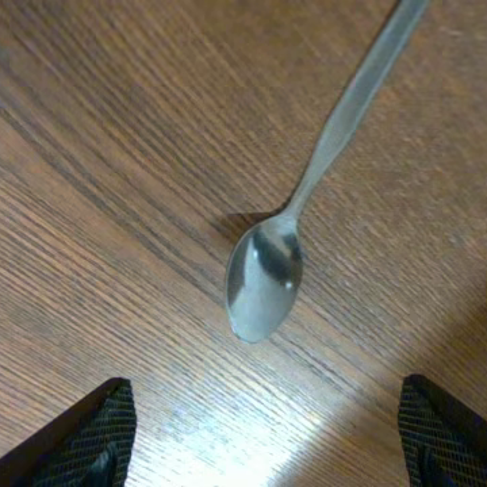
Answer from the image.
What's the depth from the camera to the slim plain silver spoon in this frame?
It's about 14.0 cm away.

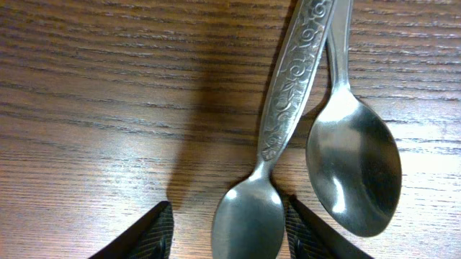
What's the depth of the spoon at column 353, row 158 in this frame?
It's about 7.0 cm away.

